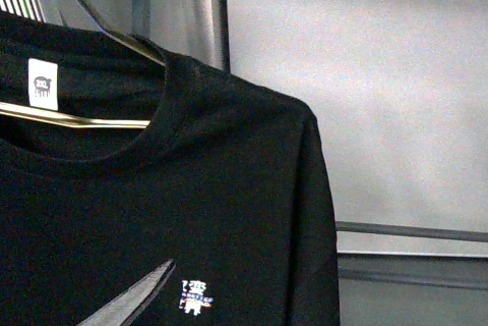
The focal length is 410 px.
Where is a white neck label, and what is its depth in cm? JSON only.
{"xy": [41, 83], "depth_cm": 27.4}
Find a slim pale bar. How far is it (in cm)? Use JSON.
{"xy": [71, 119], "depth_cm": 28.3}
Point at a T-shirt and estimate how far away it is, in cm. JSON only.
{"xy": [216, 208], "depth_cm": 32.6}
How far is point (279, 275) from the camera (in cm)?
36.0
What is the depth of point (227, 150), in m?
0.31
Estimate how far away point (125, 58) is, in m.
0.27
